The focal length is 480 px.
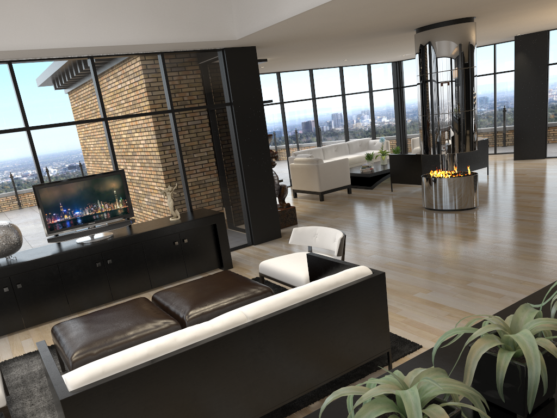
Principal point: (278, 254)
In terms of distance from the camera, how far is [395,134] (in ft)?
45.7

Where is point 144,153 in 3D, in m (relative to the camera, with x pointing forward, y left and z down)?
(6.11, 1.70, -1.29)

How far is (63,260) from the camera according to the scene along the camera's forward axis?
5047 millimetres

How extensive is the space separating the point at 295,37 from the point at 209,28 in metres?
1.24

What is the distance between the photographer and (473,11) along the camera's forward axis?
618 centimetres

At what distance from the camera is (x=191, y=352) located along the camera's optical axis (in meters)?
2.46

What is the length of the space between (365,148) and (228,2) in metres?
7.74

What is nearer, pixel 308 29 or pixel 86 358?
pixel 86 358

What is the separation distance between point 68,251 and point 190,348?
318 cm

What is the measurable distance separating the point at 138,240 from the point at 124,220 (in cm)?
41

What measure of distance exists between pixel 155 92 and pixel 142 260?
2.16 metres

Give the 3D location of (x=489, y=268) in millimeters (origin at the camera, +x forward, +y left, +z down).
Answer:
(4997, -2199, 141)

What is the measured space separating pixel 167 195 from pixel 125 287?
120 centimetres

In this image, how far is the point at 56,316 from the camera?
204 inches

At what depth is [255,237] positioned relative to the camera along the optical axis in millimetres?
7108

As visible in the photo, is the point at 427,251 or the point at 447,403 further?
the point at 427,251

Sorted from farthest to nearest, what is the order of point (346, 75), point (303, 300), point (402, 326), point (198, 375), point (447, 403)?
1. point (346, 75)
2. point (402, 326)
3. point (303, 300)
4. point (198, 375)
5. point (447, 403)

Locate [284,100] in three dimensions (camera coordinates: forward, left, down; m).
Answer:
(11.69, -0.15, -3.76)

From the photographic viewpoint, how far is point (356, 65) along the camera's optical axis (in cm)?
1263

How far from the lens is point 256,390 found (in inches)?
108

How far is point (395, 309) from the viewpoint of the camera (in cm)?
435

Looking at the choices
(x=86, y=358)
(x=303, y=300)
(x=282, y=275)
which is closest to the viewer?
(x=303, y=300)

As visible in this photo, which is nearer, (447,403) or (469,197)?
(447,403)
